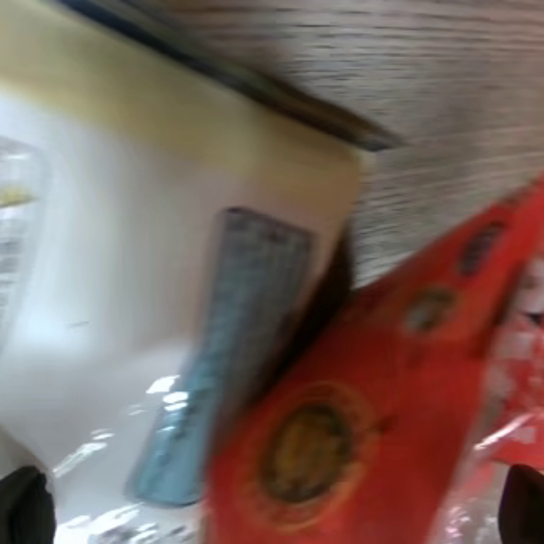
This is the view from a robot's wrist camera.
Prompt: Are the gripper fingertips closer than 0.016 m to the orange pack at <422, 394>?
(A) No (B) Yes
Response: A

